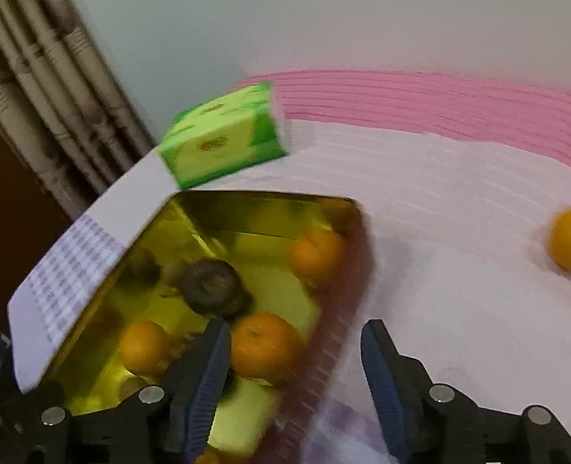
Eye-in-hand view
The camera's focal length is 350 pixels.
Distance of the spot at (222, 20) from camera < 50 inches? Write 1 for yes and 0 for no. 1
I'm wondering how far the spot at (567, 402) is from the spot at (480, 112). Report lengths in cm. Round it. About 29 centimeters
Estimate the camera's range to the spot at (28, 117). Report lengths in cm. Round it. About 83 centimeters
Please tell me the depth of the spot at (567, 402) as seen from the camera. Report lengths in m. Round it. About 0.11 meters
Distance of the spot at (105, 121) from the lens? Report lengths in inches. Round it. About 41 inches
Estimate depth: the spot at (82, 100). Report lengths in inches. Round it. About 37 inches
